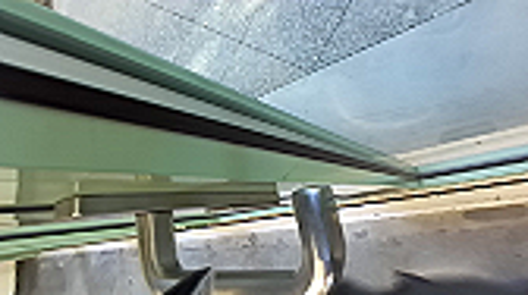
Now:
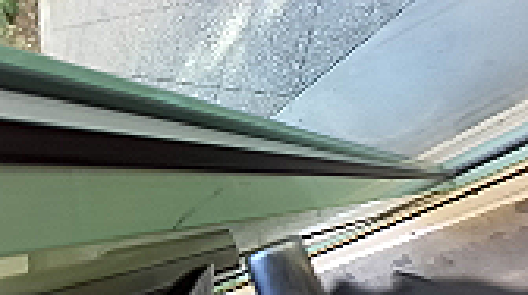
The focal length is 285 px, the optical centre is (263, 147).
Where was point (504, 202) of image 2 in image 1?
[457, 207]
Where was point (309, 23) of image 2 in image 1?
[344, 4]
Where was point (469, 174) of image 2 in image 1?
[438, 179]
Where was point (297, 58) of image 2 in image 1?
[323, 35]
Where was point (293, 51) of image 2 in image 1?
[321, 28]
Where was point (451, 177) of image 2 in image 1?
[420, 178]
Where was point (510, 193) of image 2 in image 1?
[466, 201]
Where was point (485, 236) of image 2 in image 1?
[432, 230]
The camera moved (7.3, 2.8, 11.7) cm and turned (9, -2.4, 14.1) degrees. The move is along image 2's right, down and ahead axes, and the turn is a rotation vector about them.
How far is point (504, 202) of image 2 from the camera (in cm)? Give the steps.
Match in image 1: (457, 207)
Lens distortion: small
Without the rotation = (457, 207) rotated by (-9, 2.4, -14.1) degrees = (497, 203)
Disparity in x = 497 - 504 = -7 px, too small to triangulate
Estimated depth ≈ 79.1 cm
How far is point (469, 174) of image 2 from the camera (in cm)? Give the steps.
Match in image 1: (438, 179)
Lens distortion: small
Without the rotation = (438, 179) rotated by (-9, 2.4, -14.1) degrees = (467, 179)
Disparity in y = 179 - 174 = 5 px, too small to triangulate
Estimated depth ≈ 63.8 cm
